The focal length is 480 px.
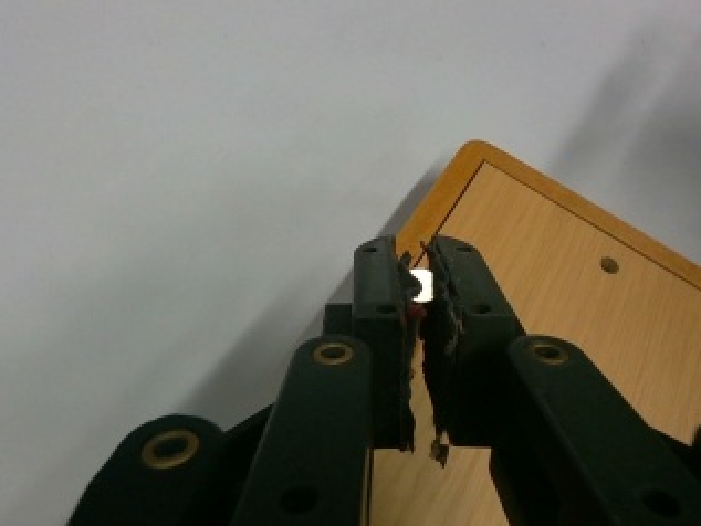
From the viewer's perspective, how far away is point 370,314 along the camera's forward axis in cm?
7.6

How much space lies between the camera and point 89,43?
7.14 inches

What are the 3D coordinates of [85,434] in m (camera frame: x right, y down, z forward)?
(-0.066, 0.043, 0.121)

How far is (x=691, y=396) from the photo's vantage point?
129 mm

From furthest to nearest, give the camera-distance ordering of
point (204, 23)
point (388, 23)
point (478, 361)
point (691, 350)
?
point (388, 23) → point (204, 23) → point (691, 350) → point (478, 361)

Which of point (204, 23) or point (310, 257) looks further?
point (204, 23)

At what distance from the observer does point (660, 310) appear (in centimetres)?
14.1

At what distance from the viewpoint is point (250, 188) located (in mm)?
163

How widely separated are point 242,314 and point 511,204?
0.090 metres

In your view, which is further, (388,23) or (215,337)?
(388,23)

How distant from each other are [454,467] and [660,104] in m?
0.213

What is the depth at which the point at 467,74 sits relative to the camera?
210 mm

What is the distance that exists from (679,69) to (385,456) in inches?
10.06

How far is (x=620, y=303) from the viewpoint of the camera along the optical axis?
139 millimetres

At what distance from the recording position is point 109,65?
0.583 ft

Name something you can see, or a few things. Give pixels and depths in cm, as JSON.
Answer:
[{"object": "small pale scrap", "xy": [427, 288], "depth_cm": 9.0}]

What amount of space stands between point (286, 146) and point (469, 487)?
125mm

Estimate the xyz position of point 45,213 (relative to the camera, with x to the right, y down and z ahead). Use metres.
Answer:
(-0.092, -0.015, 0.147)
